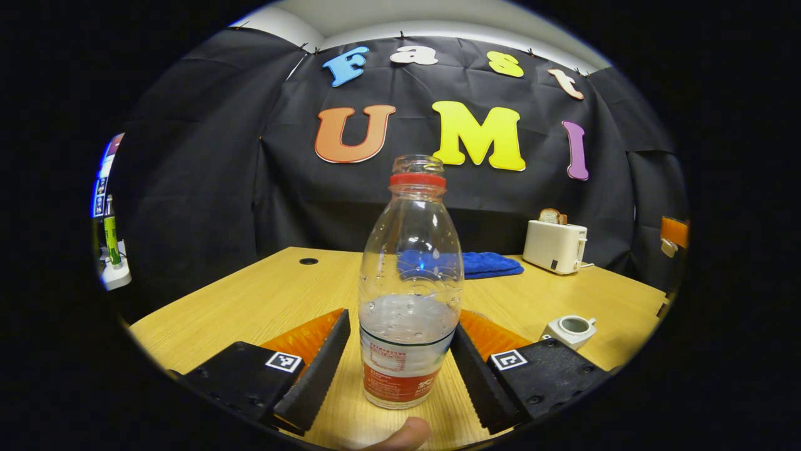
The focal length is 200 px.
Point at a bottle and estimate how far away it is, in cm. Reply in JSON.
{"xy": [413, 265], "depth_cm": 9.3}
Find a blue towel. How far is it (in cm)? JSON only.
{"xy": [485, 264], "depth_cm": 45.9}
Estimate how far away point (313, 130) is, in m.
0.59
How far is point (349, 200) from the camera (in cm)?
60.5
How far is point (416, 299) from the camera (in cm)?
9.3
